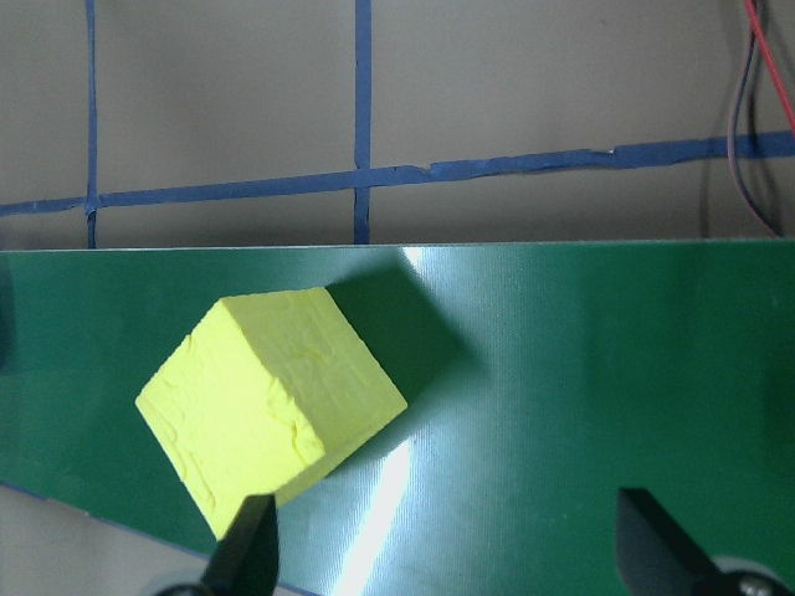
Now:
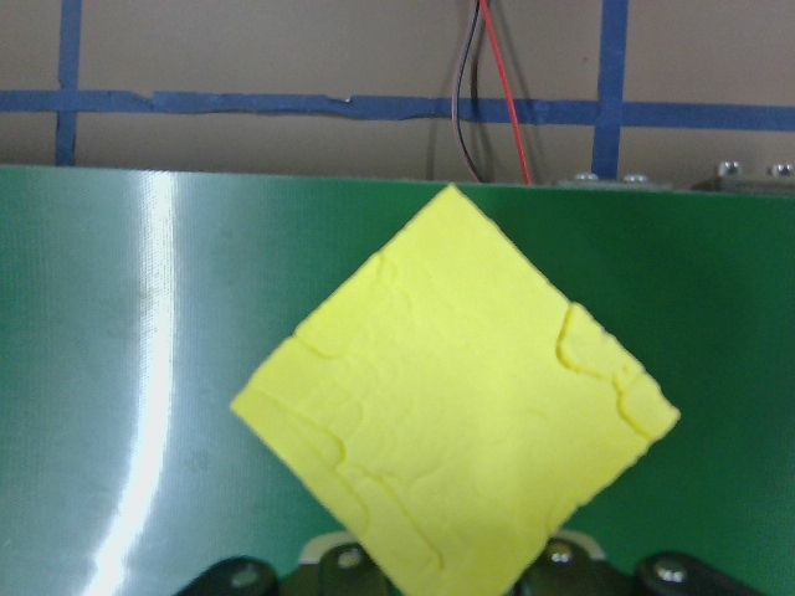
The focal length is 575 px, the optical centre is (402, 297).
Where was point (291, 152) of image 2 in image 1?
[556, 205]
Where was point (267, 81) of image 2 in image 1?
[531, 142]
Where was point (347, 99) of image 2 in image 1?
[610, 151]
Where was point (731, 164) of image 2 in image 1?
out of view
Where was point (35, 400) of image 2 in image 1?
hidden
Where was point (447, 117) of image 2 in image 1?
[722, 156]
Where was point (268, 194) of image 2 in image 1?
[554, 259]
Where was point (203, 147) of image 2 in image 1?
[474, 207]
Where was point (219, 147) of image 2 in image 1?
[488, 206]
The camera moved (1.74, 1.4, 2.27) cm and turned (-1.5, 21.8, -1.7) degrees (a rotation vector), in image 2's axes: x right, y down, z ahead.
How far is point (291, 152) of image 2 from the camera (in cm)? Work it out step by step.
Same point in image 1: (556, 205)
Lens distortion: small
Corrected for the turn = (556, 205) rotated by (1.5, -21.8, 1.7) degrees = (336, 193)
Parallax in x = 336 − 291 = 45 px
Pixels from centre = 336 − 402 = -66 px
Depth = (focal length × move right − pixels from centre × move ahead) / parallax = (575 × 1.74 − (-66) × 2.27) / 45 = (1000.5 − (-149.82)) / 45 = 1150.32 / 45 = 25.6 cm
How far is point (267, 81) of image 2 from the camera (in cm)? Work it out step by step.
Same point in image 1: (531, 142)
Lens distortion: small
Corrected for the turn = (531, 142) rotated by (1.5, -21.8, 1.7) degrees = (314, 128)
Parallax in x = 314 − 267 = 47 px
Pixels from centre = 314 − 402 = -88 px
Depth = (focal length × move right − pixels from centre × move ahead) / parallax = (575 × 1.74 − (-88) × 2.27) / 47 = (1000.5 − (-199.76)) / 47 = 1200.26 / 47 = 25.5 cm
